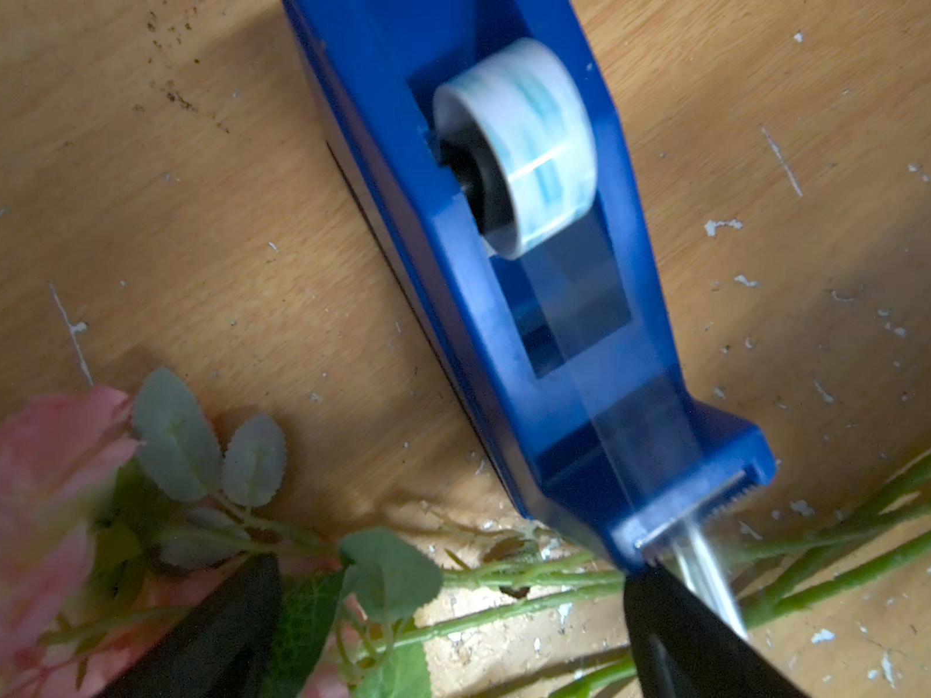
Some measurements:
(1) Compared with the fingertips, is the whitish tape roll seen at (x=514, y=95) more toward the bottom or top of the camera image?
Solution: top
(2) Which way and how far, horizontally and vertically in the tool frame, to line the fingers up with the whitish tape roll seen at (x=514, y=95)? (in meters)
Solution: right: 0.014, up: 0.095
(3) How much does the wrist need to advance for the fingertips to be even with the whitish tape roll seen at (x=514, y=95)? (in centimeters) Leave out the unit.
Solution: 2.4
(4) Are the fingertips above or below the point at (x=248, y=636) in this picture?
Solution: above
